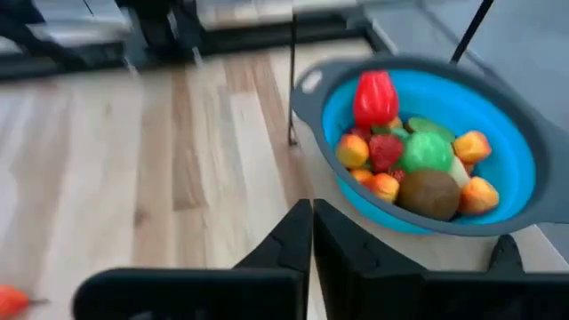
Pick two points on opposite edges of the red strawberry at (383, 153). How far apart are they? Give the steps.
Physical span ≈ 2.9 cm
Edges: (370, 153), (402, 153)
Span in the image = 402 - 370 = 32 px
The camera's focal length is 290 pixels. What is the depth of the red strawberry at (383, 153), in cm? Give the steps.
Depth = focal length × physical span / span in the image = 290 × 2.9 / 32 = 26.3 cm
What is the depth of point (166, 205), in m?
0.338
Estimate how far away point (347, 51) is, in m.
0.524
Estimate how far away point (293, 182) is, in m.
0.359
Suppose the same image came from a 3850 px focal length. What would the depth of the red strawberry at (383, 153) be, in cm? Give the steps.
Depth = focal length × physical span / span in the image = 3850 × 2.9 / 32 = 348.9 cm
